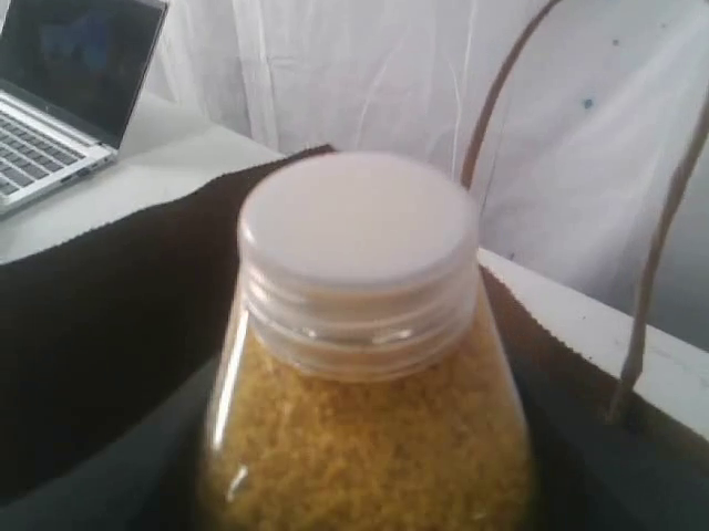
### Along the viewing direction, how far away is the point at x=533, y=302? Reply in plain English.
Estimated at 52.6 centimeters.

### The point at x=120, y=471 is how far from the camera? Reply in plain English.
I'd estimate 6.7 centimeters.

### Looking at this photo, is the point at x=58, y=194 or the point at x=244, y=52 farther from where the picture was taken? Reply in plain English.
the point at x=244, y=52

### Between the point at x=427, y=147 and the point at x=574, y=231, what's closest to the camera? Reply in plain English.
The point at x=574, y=231 is nearer.

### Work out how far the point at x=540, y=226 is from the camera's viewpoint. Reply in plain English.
66.9 centimeters from the camera.

